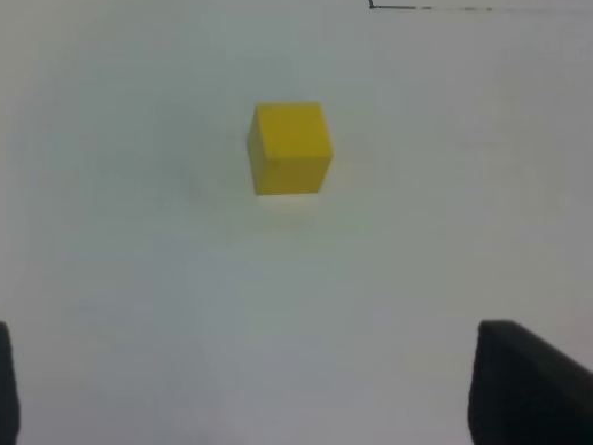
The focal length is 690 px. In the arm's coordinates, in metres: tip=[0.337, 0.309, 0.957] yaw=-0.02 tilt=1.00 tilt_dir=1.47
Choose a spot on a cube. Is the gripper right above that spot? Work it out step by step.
Cube: at (289, 148)
Where the gripper would land: below the picture
Offset right in the picture ≈ 0.051 m
Offset up in the picture ≈ 0.173 m
Picture right, in the arm's axes = (cos(yaw), sin(yaw)) = (cos(-0.02), sin(-0.02)) = (1.000, -0.020)
Picture up, in the arm's axes = (-sin(yaw), cos(yaw)) = (0.020, 1.000)
Move = offset right × picture right + offset up × picture up = 0.051 × (1.000, -0.020) + 0.173 × (0.020, 1.000) = (0.054, 0.172) m
Target = tip + move = (0.337, 0.309) + (0.054, 0.172) = (0.391, 0.481) m
Length of the move = √(0.054² + 0.172²) = 0.180 m
Lined up (within 0.02 m)? 0.180 ≥ 0.02, so no
